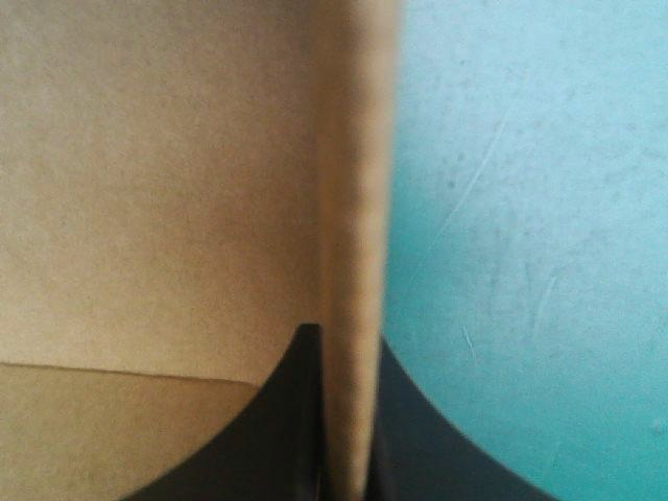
Operator: what depth is the spot at pixel [405, 324] at
Answer in a sentence.
Robot: The spot at pixel [405, 324] is at a depth of 18.4 centimeters.
Operator: For this image, determine the depth of the spot at pixel [661, 88]. Answer in a sentence.
Robot: The depth at the spot at pixel [661, 88] is 16.6 centimeters.
Operator: Work out how far the spot at pixel [505, 252] is from the camera's viewpoint. Answer in a sentence.
Robot: Relative to the camera, the spot at pixel [505, 252] sits at a depth of 17.8 centimeters.
Operator: How far is the spot at pixel [604, 413] from the spot at pixel [623, 354]? Answer in a sentence.
Robot: The distance separating the spot at pixel [604, 413] and the spot at pixel [623, 354] is roughly 2.3 centimeters.
Operator: Let me know the depth of the spot at pixel [623, 354]. Answer in a sentence.
Robot: The depth at the spot at pixel [623, 354] is 18.2 centimeters.
Operator: Estimate the camera's range to the spot at pixel [646, 252]. Answer in a sentence.
Robot: The spot at pixel [646, 252] sits 17.5 centimeters from the camera.
